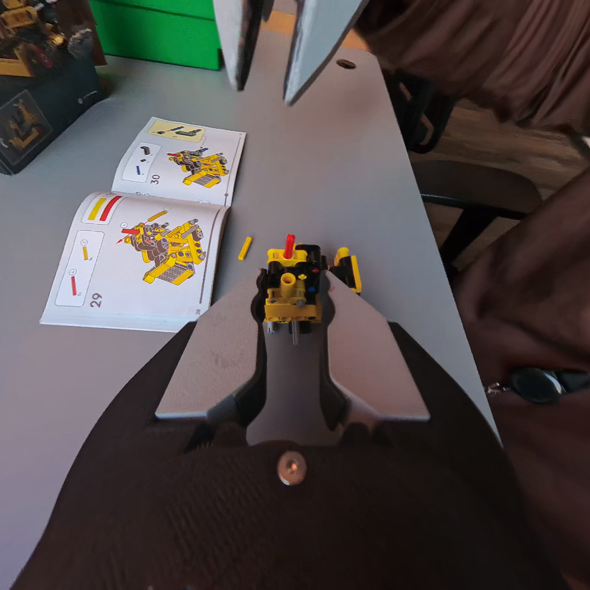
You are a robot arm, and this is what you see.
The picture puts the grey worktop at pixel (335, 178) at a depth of 26.9 centimetres.
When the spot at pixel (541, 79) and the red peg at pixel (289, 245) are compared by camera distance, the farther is the spot at pixel (541, 79).
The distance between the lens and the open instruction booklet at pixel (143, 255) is 17.3 centimetres.
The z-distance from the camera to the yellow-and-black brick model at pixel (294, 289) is 13.9 centimetres.
